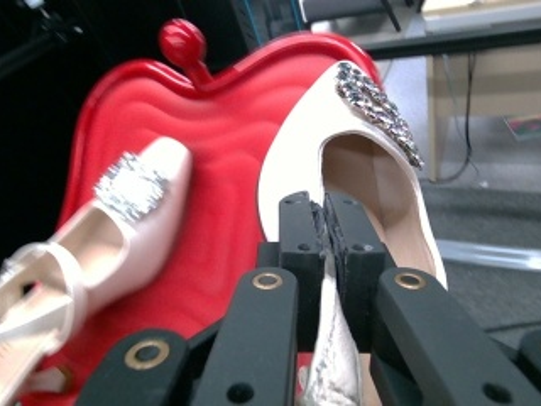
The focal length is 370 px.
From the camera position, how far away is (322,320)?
0.08 m

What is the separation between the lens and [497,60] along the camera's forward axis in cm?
119.0

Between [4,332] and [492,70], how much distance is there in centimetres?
145.6

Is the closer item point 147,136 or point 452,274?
point 147,136

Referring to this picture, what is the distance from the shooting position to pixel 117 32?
1.26m

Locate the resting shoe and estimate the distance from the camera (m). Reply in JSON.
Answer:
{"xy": [122, 222], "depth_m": 0.246}

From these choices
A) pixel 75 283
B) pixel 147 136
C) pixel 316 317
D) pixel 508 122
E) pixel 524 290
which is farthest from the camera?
pixel 508 122

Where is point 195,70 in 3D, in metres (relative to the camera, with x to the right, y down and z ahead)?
(-0.060, -0.107, 0.299)

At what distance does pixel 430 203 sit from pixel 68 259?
5.025 feet

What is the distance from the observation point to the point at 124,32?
4.120 ft

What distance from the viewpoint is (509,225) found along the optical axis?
134.1 cm

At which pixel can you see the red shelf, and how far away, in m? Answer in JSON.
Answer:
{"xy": [218, 153], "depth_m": 0.282}

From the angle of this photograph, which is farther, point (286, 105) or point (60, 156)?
point (60, 156)

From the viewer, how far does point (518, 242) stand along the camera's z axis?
1.28m

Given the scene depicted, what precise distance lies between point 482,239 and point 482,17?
770 mm

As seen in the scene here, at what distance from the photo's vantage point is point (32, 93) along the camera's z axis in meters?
1.12

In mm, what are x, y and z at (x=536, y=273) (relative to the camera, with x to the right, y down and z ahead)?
(891, 235, 1183)

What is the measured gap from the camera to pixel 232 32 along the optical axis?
1.19 meters

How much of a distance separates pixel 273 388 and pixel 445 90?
1.51m
